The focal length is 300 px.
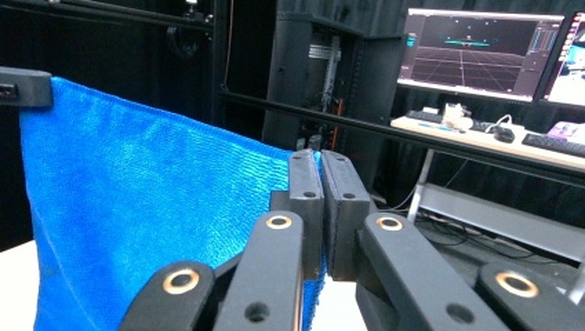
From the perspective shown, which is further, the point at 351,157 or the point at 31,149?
the point at 351,157

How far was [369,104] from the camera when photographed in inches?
68.56

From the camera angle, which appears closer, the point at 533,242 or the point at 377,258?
the point at 377,258

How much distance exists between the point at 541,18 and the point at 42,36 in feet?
6.067

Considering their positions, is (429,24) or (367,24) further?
(367,24)

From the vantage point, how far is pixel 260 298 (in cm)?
5.0

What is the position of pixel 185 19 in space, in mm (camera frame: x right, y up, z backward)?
(-458, 626, -1283)

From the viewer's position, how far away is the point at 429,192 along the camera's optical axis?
5.183 ft

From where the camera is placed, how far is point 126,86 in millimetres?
1235

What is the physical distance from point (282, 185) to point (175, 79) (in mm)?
1441

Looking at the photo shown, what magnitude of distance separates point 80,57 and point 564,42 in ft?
6.084

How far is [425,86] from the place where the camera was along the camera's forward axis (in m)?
1.463

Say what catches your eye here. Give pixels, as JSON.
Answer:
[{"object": "blue towel", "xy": [144, 207]}]

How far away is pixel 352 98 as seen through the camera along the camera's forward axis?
6.652ft

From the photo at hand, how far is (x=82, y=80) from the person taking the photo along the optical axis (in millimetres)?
1097

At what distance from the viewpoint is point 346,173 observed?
93 millimetres

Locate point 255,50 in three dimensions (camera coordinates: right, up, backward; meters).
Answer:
(-0.189, 0.605, -1.575)

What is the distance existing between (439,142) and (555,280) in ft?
3.969
